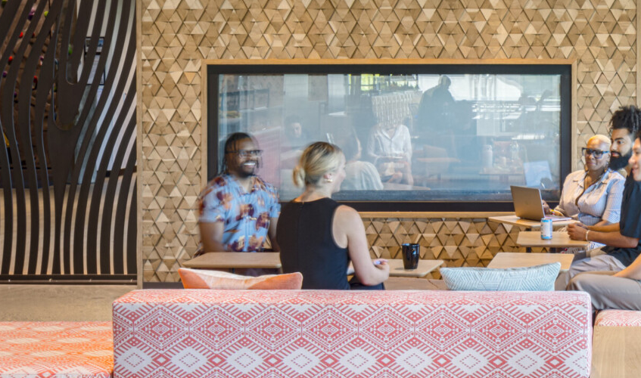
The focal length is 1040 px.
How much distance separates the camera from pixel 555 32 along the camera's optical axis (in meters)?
7.47

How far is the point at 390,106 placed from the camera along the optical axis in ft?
25.3

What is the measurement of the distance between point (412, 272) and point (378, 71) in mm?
2777

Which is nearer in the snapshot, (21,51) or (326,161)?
(326,161)

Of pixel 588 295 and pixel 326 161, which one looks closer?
pixel 588 295

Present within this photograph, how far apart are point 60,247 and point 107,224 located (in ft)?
1.36

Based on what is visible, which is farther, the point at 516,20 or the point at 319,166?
the point at 516,20

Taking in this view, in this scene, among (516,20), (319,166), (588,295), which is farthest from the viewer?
(516,20)

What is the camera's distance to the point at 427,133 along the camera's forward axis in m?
7.73

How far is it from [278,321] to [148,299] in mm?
480

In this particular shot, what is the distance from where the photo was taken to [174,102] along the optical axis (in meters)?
7.72

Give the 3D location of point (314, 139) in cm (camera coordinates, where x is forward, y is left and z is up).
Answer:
(778, 4, 37)

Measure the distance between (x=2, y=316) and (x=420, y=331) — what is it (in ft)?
13.8

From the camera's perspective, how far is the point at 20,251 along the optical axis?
822 cm

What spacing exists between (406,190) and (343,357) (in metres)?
4.16

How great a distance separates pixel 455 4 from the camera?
7.51 m

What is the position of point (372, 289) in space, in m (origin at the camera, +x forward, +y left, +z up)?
(4.22, -0.21, -0.41)

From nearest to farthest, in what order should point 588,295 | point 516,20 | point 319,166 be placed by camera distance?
point 588,295 → point 319,166 → point 516,20

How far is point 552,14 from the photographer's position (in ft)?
24.5

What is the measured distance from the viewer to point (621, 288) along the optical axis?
15.8 ft

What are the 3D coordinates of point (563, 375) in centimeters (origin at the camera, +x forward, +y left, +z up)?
(360, -85, -65)

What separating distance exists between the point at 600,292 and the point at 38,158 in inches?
191

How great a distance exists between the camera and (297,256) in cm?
429
